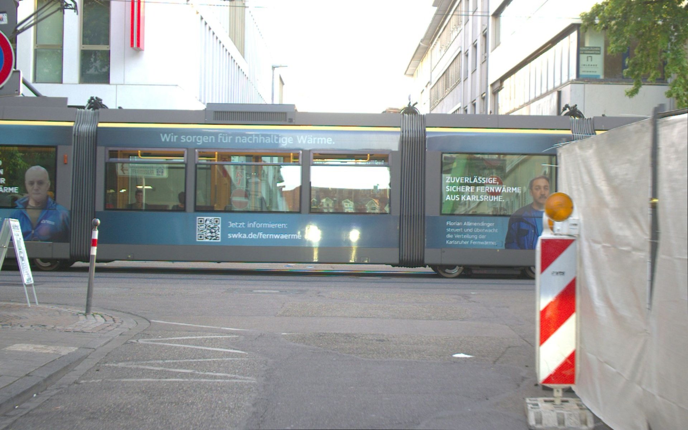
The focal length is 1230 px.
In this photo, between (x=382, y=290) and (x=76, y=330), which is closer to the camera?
(x=76, y=330)

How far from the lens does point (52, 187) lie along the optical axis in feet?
80.4

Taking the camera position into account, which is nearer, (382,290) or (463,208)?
(382,290)

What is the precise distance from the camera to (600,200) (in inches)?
326

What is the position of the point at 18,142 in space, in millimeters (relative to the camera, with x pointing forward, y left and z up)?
(24558, 6474, 1354)

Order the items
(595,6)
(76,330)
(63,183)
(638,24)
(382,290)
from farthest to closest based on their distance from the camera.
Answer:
(595,6) → (638,24) → (63,183) → (382,290) → (76,330)

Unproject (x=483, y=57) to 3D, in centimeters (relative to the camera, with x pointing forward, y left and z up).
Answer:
(6287, -728, 781)

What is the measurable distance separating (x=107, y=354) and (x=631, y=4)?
20.9m

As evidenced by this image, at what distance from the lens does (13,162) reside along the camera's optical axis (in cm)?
2444

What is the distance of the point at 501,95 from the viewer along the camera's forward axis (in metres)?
54.2

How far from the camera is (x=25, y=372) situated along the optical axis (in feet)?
34.5

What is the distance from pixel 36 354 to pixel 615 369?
6251 mm

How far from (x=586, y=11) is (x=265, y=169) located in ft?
48.2

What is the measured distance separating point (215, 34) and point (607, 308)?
3481cm

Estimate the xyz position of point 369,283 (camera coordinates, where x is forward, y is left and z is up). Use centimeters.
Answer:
(2362, -53, -140)

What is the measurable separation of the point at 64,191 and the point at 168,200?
6.84 feet

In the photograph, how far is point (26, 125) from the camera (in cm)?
2466

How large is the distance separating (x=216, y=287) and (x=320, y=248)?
10.1ft

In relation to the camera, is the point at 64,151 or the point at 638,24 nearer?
the point at 64,151

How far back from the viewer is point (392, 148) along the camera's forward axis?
24.5 meters

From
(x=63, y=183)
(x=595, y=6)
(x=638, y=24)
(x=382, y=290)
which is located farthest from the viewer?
(x=595, y=6)

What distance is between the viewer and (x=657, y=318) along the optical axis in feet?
21.4

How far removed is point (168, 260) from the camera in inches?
964
